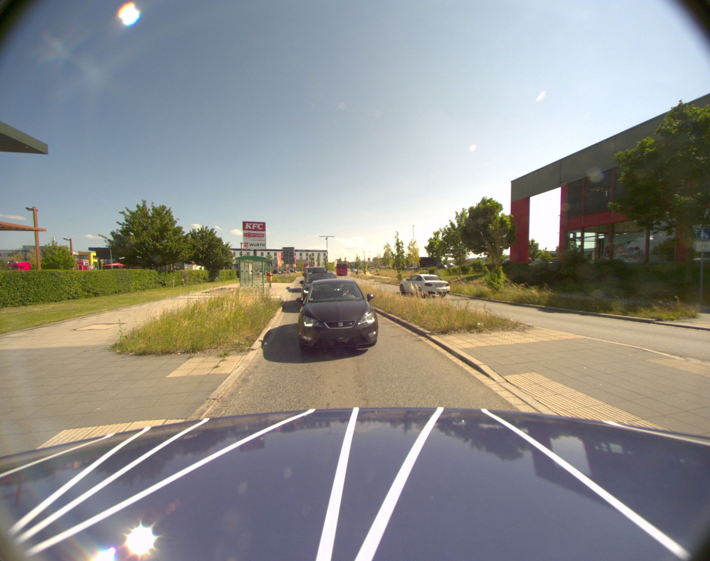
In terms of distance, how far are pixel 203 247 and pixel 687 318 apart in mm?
34999

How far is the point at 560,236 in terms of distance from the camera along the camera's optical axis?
81.9ft

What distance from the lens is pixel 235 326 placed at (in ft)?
22.0

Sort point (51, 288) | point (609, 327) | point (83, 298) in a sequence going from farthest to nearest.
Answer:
point (83, 298)
point (51, 288)
point (609, 327)

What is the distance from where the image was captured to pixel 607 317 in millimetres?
8864

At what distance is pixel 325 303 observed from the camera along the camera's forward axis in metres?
6.88

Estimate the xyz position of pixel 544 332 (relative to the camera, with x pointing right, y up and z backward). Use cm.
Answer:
(515, -134, -681)

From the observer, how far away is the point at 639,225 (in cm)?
1409

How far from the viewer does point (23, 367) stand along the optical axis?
4.43 meters

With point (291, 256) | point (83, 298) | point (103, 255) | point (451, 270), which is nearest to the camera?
point (83, 298)

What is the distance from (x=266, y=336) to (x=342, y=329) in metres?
2.99

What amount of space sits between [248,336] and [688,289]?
19811 millimetres

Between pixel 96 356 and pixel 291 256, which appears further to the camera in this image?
pixel 291 256

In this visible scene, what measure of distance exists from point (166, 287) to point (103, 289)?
6327 millimetres

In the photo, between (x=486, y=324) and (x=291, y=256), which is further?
(x=291, y=256)

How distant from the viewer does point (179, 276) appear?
70.1 ft

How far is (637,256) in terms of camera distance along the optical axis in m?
19.8

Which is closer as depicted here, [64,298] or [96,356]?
[96,356]

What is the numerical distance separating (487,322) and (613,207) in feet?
46.8

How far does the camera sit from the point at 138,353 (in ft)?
16.0

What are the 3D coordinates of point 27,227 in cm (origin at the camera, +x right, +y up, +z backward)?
(-1893, 318, -1435)

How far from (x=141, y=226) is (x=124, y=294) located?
6585 mm

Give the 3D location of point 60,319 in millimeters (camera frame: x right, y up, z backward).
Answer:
(-9667, -1168, -8136)
